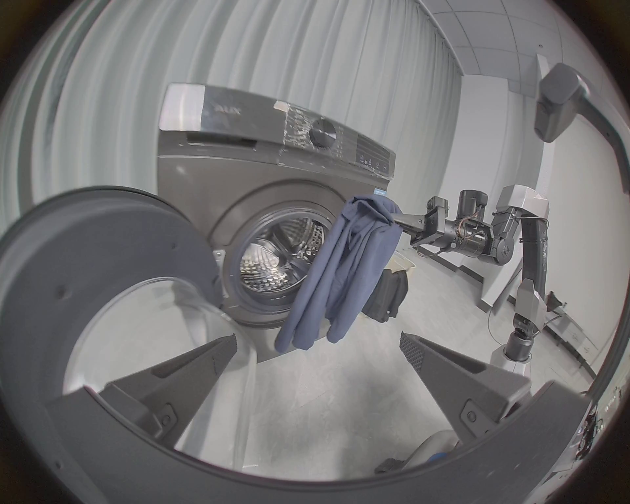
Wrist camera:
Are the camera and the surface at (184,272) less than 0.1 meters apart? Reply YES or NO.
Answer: NO.
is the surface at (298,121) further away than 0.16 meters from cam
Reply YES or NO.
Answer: YES.
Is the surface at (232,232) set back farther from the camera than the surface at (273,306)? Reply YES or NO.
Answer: NO.
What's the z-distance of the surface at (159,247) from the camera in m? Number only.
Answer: 0.135
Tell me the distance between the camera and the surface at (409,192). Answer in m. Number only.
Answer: 1.603
